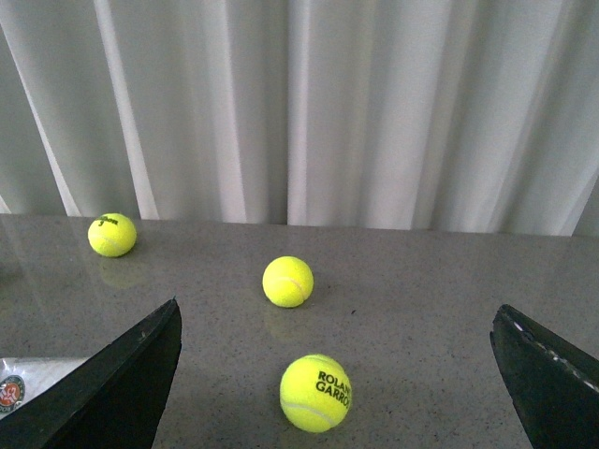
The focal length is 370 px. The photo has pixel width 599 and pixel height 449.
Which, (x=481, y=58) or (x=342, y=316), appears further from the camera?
(x=481, y=58)

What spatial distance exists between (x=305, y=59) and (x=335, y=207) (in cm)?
27.4

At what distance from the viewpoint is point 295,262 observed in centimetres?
49.1

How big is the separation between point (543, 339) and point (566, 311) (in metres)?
0.552

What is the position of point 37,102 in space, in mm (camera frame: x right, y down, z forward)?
(-411, -199, 578)

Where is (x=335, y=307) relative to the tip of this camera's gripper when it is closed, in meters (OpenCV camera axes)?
(0.041, 0.085, 0.412)

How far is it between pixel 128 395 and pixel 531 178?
2.563 ft

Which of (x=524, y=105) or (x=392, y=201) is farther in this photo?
(x=392, y=201)

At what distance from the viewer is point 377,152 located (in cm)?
65.2

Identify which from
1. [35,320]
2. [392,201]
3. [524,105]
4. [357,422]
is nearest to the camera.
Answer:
[357,422]

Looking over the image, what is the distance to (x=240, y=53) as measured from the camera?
553mm

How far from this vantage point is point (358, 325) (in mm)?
483

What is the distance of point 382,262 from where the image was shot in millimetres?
614

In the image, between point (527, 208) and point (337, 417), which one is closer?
point (337, 417)

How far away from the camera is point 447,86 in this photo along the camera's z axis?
1.958 feet

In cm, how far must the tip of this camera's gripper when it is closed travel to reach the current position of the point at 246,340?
37.9

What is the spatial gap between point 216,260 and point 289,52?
34.4 centimetres

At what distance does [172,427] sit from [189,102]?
0.488m

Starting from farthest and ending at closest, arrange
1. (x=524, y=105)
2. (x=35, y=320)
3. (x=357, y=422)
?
(x=524, y=105)
(x=35, y=320)
(x=357, y=422)

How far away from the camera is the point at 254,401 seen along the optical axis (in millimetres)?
382

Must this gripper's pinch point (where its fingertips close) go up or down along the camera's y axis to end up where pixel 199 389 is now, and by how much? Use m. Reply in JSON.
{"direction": "down", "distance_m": 0.148}

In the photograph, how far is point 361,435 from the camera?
35.2cm

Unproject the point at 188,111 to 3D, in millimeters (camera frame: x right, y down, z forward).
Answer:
(-189, -199, 630)

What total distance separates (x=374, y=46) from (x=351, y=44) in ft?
0.121

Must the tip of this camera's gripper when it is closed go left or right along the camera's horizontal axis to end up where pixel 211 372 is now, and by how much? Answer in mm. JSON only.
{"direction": "left", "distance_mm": 105}

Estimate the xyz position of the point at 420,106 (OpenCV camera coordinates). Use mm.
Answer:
(189, -192, 581)

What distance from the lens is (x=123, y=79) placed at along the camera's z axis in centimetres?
55.7
